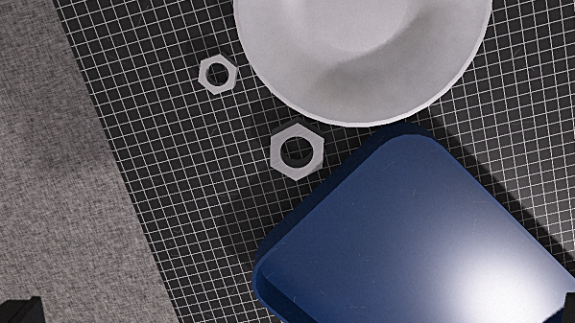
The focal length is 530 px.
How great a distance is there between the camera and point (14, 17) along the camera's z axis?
47.44 inches

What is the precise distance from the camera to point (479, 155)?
1.332 ft

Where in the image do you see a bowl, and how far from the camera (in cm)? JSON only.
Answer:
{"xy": [360, 49], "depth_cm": 37.9}

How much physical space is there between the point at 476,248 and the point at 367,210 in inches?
3.73

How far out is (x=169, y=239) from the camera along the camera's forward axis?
436mm

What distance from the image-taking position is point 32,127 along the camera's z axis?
128.7 centimetres

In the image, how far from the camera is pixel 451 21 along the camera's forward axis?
0.357m

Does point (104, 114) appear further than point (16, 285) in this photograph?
No

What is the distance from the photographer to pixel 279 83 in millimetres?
361

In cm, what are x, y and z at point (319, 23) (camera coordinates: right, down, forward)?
(2.2, -9.7, 37.5)

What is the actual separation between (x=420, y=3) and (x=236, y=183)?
0.190m

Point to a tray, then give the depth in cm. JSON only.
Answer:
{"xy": [408, 252], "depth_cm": 43.0}

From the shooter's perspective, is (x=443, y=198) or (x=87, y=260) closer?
(x=443, y=198)

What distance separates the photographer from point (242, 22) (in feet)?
1.128

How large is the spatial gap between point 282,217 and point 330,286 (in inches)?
2.86

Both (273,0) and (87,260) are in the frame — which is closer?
(273,0)

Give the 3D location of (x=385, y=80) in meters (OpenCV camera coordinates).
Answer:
(0.069, -0.057, 0.376)

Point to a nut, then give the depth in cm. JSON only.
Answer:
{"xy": [289, 163], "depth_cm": 39.8}

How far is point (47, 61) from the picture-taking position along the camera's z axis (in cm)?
123.5

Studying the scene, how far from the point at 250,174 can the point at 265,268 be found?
3.23 inches
